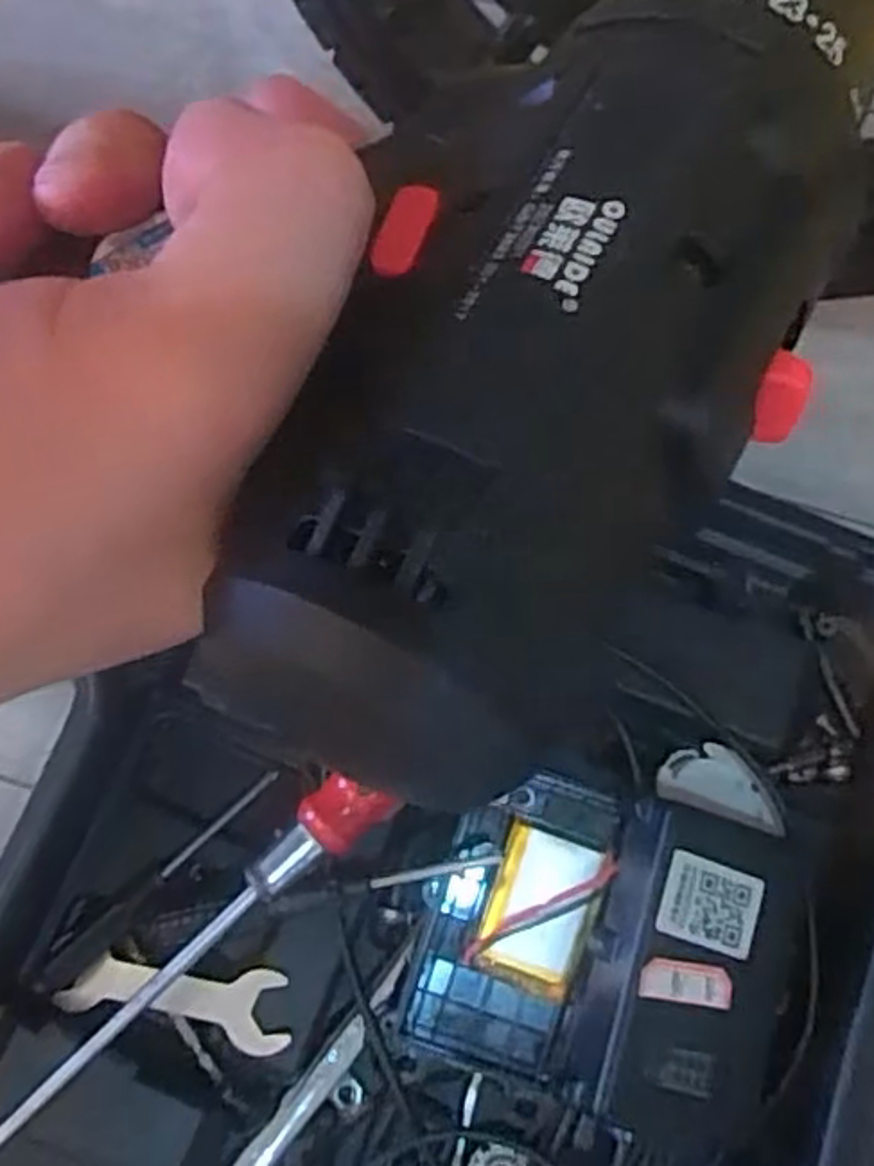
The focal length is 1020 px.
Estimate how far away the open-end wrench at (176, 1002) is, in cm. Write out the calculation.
Edges: (62, 1010), (284, 1031)
Real size across the view: about 7.3 cm
Apparent size = sqrt((284 - 62)^2 + (1031 - 1010)^2) = 223 px
Distance from the camera = focal length * real size / apparent size = 1020 * 7.3 / 223 = 33.4 cm
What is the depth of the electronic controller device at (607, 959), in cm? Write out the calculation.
Edges: (686, 749), (683, 1154)
Real size across the view: about 13.1 cm
Apparent size = sqrt((686 - 683)^2 + (1154 - 749)^2) = 405 px
Distance from the camera = focal length * real size / apparent size = 1020 * 13.1 / 405 = 33.0 cm
